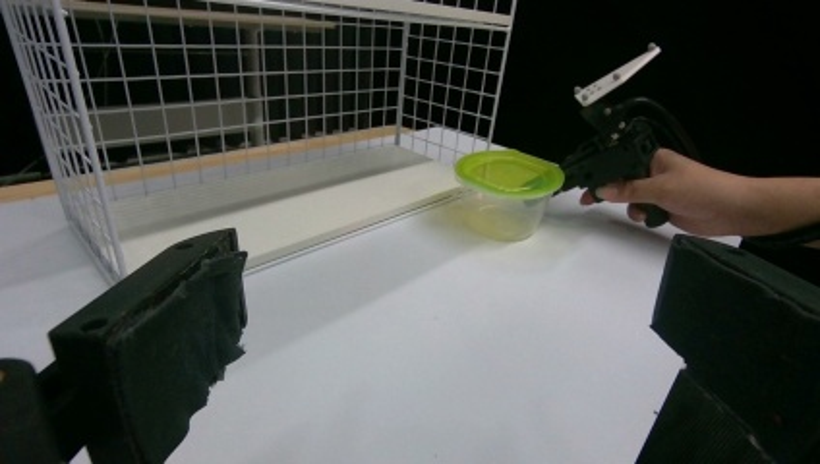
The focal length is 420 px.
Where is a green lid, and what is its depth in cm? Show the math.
Position in the image: (505, 173)
Edge pixels: (458, 163), (562, 184)
Span in the image = √((562 − 458)² + (184 − 163)²) = 106 px
Physical span ≈ 10.5 cm
Distance from the camera = focal length × physical span ÷ span in the image = 420 × 10.5 ÷ 106 = 41.6 cm
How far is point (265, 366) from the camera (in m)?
0.249
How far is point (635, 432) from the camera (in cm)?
23.4
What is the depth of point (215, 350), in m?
0.082
